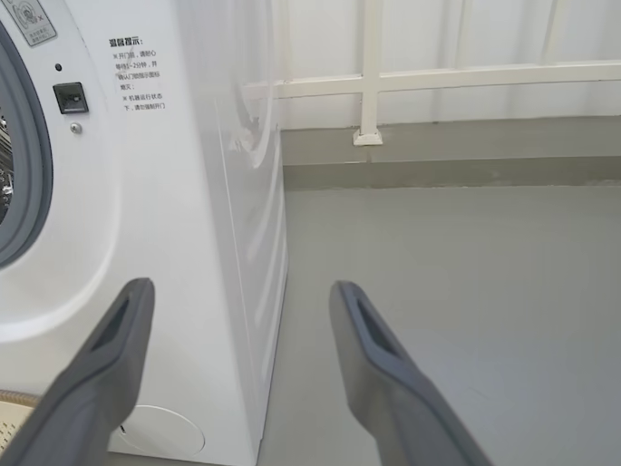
**Question:** How far apart, point to point, are point <524, 343> and point <45, 330> in cm?
**Answer:** 63.6 cm

**Question:** What's the distance from my viewpoint to the white railing near <465, 72> in cm?
**Answer:** 104.5 cm

**Question:** Which is nearer to us in this shot, point <394, 62> or the grey floor near <556, 302>?
**Answer:** the grey floor near <556, 302>

**Question:** How far does the camera sit from point <136, 271> in cm?
**Answer:** 34.7 cm

**Question:** Give me the depth of point <16, 367>. Report lengths in cm.
**Answer:** 42.9 cm

**Question:** Please compute the straight-line distance between the grey floor near <556, 302> and the white railing near <465, 72>. Report lengths in cm.
**Answer:** 53.5 cm

**Question:** Give me the range from the camera to point <524, 343>. Report lengths in cm.
**Answer:** 70.4 cm

